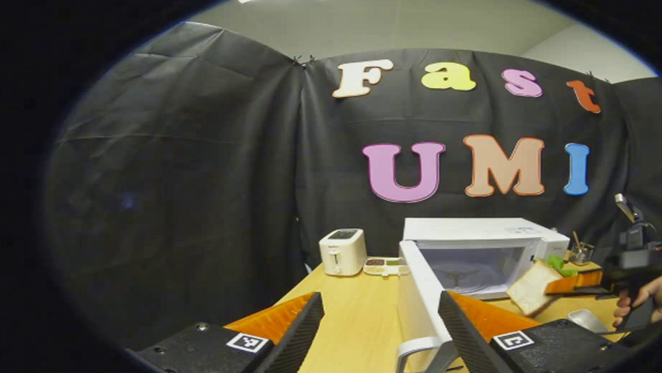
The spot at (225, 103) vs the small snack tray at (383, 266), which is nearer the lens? The spot at (225, 103)
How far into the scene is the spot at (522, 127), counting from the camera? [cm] 64.1 centimeters
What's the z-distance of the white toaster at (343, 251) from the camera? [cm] 71.9 centimeters
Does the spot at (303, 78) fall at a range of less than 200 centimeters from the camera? Yes
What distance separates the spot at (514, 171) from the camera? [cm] 66.7 centimeters
